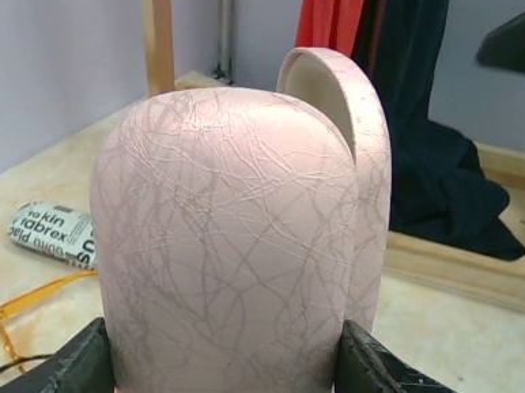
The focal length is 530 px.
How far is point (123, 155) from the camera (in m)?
0.107
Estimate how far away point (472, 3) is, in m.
0.654
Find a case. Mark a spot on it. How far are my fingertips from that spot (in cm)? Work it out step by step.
Where the fingertips would meet: at (227, 334), depth ≈ 14.9 cm
Case: at (237, 252), depth ≈ 10.9 cm
Forward = object depth − fingertip depth = 10.9 − 14.9 = -4.0 cm
Right of the fingertips ≈ 0.2 cm
Down from the fingertips ≈ -2.2 cm
Straight-line distance = √(forward² + right² + down²) = √((-4.0)² + 0.2² + (-2.2)²) = 4.6 cm
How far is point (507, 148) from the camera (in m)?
0.732
